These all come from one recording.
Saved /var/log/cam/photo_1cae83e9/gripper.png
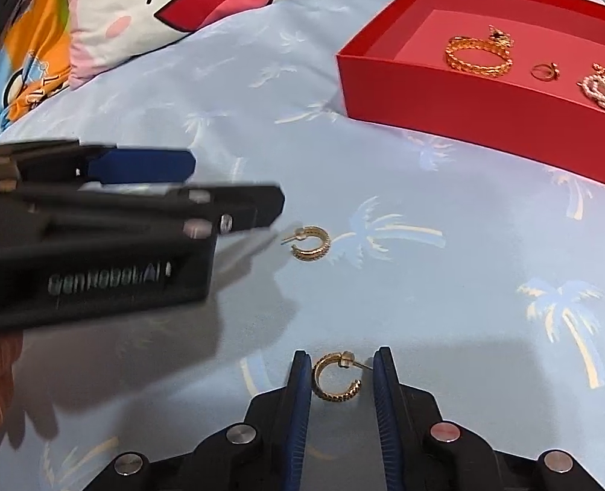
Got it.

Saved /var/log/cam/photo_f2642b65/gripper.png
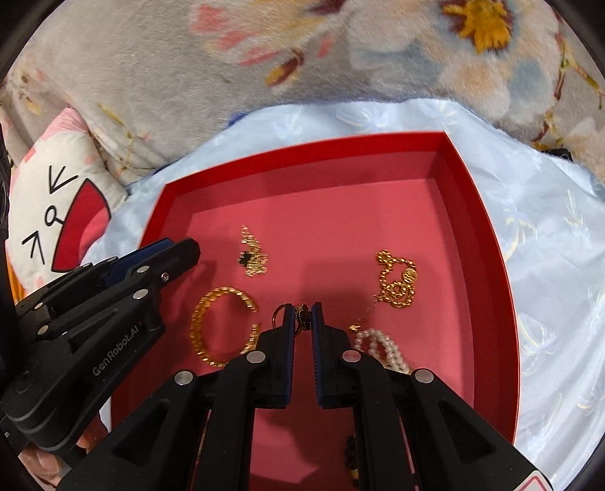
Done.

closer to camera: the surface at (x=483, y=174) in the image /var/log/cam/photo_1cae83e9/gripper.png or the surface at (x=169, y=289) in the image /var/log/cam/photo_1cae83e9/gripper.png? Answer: The surface at (x=169, y=289) in the image /var/log/cam/photo_1cae83e9/gripper.png.
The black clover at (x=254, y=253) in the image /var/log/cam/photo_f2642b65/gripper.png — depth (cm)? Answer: 17.9 cm.
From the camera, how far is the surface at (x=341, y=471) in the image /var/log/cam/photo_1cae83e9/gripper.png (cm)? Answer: 10.1 cm.
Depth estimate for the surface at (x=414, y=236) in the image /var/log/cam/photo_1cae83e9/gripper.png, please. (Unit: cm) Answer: 16.1 cm.
